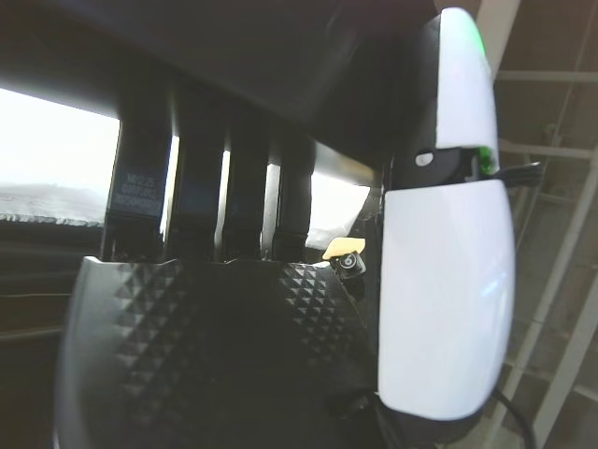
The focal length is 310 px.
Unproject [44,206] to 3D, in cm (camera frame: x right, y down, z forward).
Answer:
(-27.5, -4.2, 31.5)

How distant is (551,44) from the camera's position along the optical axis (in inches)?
76.22

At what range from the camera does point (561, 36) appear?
1.920 m

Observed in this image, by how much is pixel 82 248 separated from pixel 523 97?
97.84 inches

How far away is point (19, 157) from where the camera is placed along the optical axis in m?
0.274

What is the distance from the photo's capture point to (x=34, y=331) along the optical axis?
1.416ft

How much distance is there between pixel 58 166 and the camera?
30.1 centimetres

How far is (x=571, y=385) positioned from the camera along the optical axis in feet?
5.811

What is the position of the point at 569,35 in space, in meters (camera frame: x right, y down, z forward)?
(1.678, -1.363, 1.908)

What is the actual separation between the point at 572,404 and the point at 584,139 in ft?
5.171

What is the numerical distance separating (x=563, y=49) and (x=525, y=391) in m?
2.185

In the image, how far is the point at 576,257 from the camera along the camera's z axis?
67.91 inches

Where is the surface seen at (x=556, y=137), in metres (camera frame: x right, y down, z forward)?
(1.550, -0.688, 1.894)

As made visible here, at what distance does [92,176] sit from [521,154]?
235.9 centimetres

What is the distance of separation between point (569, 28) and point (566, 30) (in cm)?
2.0

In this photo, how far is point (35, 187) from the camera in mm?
300

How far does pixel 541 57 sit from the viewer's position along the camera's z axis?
195.3 cm

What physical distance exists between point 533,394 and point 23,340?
94.96 inches
